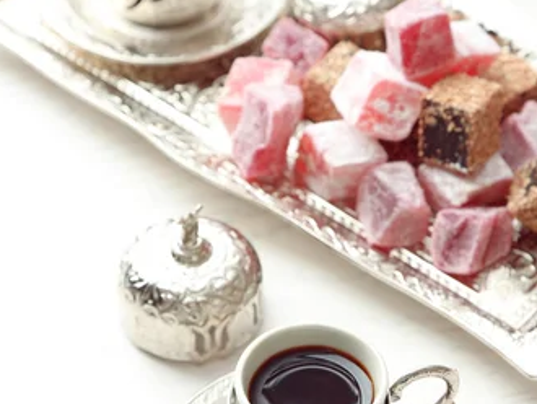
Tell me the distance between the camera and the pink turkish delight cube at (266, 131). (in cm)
93.9
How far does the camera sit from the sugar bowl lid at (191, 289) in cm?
87.9
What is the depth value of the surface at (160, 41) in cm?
102.4
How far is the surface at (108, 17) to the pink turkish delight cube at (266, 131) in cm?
13.4
